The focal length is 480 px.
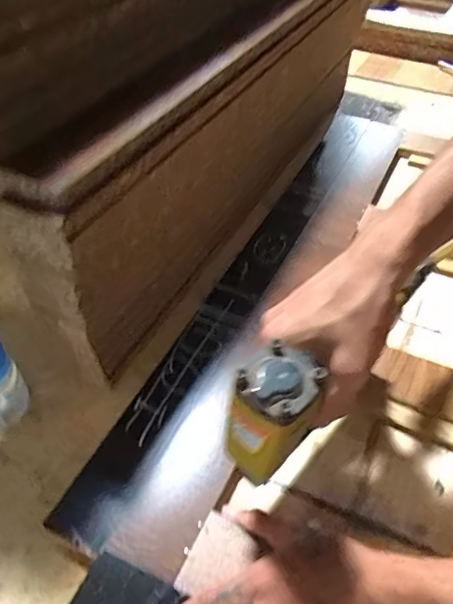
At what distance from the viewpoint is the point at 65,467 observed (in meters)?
0.413

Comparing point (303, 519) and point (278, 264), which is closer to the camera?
point (303, 519)

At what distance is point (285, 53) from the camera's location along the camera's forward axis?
58.7 centimetres

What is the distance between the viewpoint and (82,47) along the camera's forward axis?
1.263 ft

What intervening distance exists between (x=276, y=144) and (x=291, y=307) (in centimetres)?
42.7

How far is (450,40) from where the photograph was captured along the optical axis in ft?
3.483

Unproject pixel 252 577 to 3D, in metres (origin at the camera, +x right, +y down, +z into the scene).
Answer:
(0.017, 0.181, 0.301)

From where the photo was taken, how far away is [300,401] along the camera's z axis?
26.4 centimetres

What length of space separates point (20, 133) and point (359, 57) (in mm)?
904

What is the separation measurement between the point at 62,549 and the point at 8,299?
267mm

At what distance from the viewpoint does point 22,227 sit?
1.140ft

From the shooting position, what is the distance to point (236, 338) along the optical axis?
490 mm

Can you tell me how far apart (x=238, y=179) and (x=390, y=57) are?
67.6 cm

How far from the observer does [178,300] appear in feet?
1.805

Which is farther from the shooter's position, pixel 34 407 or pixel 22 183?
pixel 34 407

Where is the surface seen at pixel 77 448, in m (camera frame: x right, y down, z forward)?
(-0.135, 0.134, 0.427)

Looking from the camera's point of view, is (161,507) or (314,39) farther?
(314,39)

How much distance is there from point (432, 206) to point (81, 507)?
1.091 feet

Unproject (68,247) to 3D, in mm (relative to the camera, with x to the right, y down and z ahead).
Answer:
(-109, -37, 337)

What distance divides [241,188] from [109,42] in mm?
243

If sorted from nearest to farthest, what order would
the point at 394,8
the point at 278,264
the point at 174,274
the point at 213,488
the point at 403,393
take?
the point at 213,488 → the point at 403,393 → the point at 174,274 → the point at 278,264 → the point at 394,8

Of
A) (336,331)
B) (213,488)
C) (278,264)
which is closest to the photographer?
(336,331)

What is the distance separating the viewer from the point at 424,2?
135.6cm
